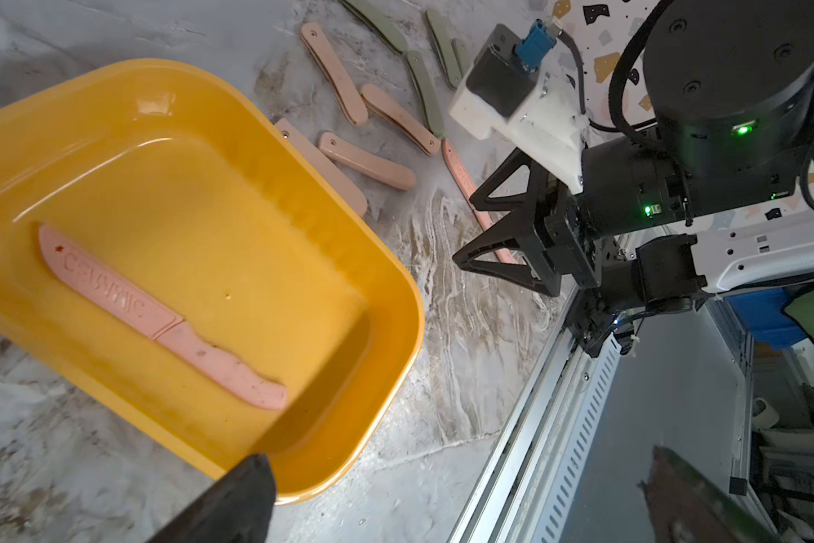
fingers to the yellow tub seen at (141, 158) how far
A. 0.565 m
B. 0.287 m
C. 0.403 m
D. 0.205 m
B
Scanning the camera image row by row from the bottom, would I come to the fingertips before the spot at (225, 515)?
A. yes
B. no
B
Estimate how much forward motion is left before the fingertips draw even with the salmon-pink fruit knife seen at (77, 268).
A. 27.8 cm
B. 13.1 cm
B
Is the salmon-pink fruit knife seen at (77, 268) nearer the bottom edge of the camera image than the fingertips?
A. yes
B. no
B
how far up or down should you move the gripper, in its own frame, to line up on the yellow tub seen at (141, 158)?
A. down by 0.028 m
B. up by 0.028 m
B
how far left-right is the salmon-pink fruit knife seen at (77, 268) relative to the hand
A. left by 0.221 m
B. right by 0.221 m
A
